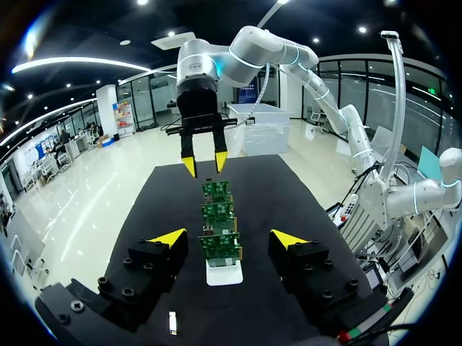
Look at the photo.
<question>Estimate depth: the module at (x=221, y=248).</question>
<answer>9.5 inches.</answer>
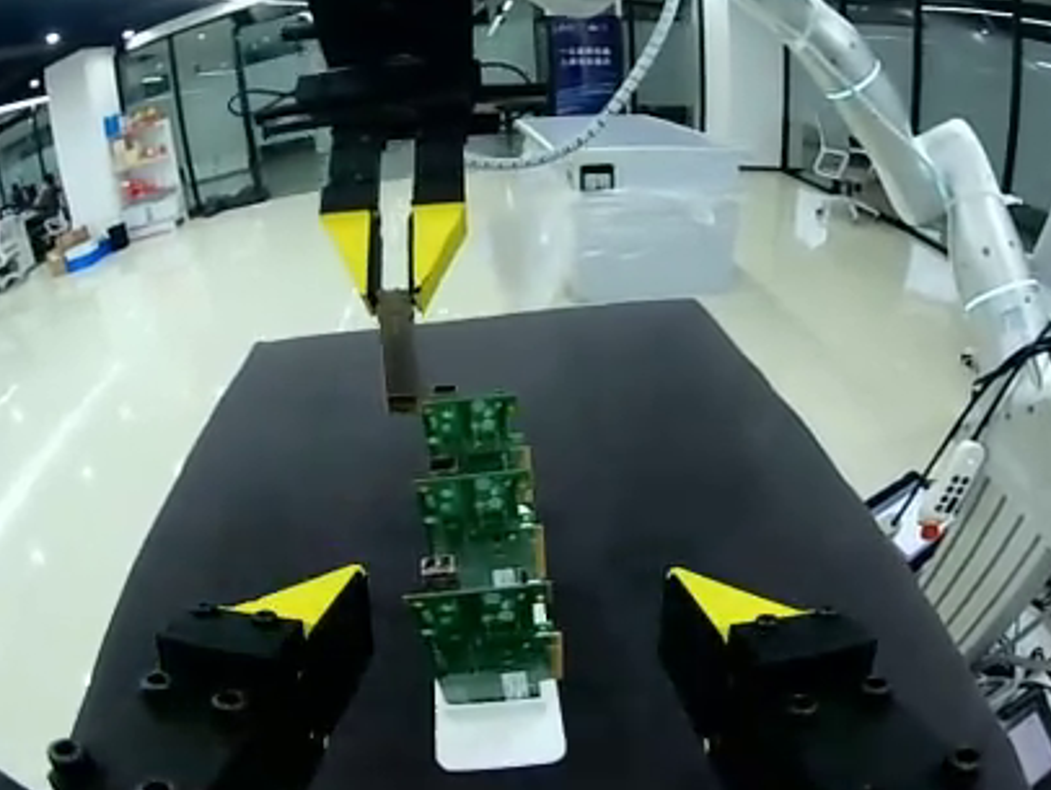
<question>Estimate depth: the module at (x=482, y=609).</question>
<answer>9.1 inches.</answer>
